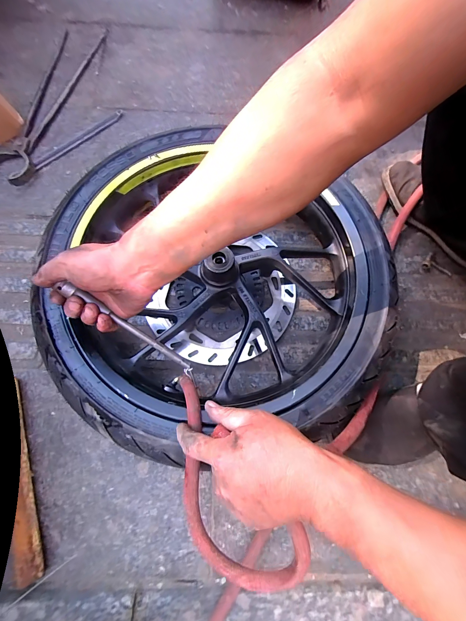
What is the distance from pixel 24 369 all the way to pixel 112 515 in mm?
284

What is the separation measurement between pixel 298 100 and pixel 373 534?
1.134 ft

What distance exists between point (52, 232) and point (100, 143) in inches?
13.03

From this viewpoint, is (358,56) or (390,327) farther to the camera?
(390,327)

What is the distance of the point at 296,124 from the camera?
228 mm

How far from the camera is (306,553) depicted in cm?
29.5

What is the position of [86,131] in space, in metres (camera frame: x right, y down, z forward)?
(-0.335, -0.410, 0.634)

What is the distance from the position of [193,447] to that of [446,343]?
0.513 m

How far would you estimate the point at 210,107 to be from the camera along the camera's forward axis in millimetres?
670

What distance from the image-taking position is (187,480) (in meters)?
0.320

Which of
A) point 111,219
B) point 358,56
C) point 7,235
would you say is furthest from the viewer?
point 7,235

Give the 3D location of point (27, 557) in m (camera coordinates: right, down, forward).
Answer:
(-0.290, 0.349, 0.391)

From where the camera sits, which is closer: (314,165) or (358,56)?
(358,56)

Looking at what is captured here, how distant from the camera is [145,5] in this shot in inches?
31.24

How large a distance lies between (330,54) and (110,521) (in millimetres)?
621

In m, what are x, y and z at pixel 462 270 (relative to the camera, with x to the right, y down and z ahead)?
(0.471, -0.082, 0.568)

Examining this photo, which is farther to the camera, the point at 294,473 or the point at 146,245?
the point at 146,245

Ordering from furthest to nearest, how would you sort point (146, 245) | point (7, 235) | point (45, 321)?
point (7, 235), point (45, 321), point (146, 245)

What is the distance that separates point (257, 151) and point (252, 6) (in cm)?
94.3

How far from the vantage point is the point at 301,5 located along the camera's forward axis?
0.799m

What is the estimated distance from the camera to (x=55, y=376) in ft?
1.209

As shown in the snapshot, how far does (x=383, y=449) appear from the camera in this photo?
425 mm

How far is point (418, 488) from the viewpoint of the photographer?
45.2 centimetres
